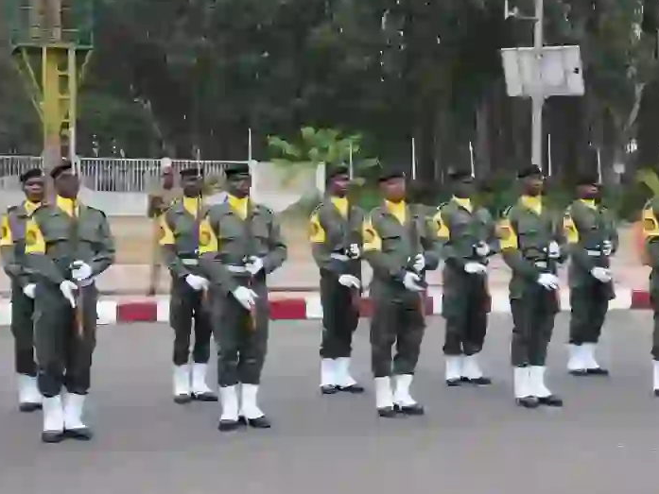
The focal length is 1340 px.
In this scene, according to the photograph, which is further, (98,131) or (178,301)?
(98,131)

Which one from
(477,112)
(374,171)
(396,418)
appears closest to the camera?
(396,418)

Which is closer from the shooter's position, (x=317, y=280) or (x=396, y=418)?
(x=396, y=418)

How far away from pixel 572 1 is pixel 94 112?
13966mm

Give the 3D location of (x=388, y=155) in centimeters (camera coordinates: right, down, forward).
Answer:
(170, -266, 3893)

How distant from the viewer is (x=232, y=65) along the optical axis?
36.9 meters

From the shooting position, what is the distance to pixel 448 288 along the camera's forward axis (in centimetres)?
1126

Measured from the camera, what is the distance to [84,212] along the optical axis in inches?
350

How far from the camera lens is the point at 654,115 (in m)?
39.5

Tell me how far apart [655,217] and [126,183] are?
24.3 m

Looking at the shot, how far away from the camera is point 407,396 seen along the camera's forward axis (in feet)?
32.4

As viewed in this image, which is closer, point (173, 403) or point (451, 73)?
point (173, 403)

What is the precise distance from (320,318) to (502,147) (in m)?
29.0

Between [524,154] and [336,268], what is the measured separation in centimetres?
3237

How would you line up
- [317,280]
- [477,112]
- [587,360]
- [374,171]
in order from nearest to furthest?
1. [587,360]
2. [317,280]
3. [374,171]
4. [477,112]

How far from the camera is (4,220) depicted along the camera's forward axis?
981 cm

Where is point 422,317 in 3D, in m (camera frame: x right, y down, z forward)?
(0.67, 0.51, 9.72)

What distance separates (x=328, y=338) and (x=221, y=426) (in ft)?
6.12

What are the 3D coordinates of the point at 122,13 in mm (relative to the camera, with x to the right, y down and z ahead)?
(-5962, -6724, 38632)

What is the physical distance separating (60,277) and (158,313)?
7.11 meters

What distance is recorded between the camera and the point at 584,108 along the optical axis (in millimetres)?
39490

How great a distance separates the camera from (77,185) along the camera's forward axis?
29.1 feet

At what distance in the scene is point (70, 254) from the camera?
8.76 m
